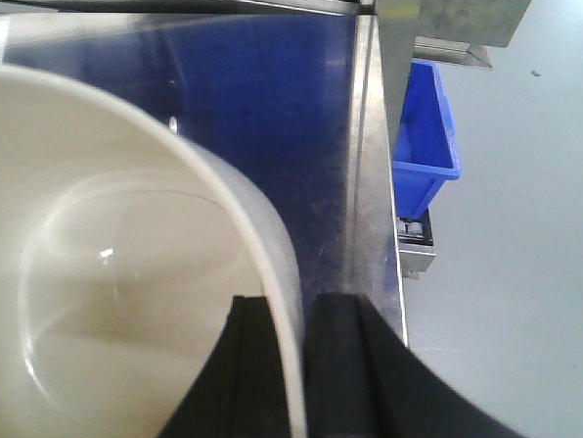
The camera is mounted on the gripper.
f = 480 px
Input: From the camera's point of view, which is nearer: the white bin seen at 114,273 or the blue crate seen at 426,125? Answer in a sentence.
Output: Between the white bin seen at 114,273 and the blue crate seen at 426,125, the lens is nearest to the white bin.
Input: Which sits further from the lens, the spot at 279,96 or the spot at 353,175? Answer in a sentence.
Output: In terms of distance to the camera, between the spot at 353,175 and the spot at 279,96 the larger belongs to the spot at 279,96.
Input: Is distance camera to the spot at 57,314 smaller than 8.8 cm?
Output: no
Input: What distance separates the spot at 25,14 from the camera, in cm? A rough figure will do. Answer in a sentence.
Output: The spot at 25,14 lies at roughly 51 cm from the camera.
Input: From where this photo was taken, how far away is the spot at 310,168, in cm? A rough figure will do. Answer in a sentence.
Output: Seen from the camera, the spot at 310,168 lies at a depth of 37 cm.
Input: How far away from the viewer does the spot at 73,191 sit, in cm? A rough figure will do. Answer in a sentence.
Output: The z-distance from the camera to the spot at 73,191 is 17 cm.
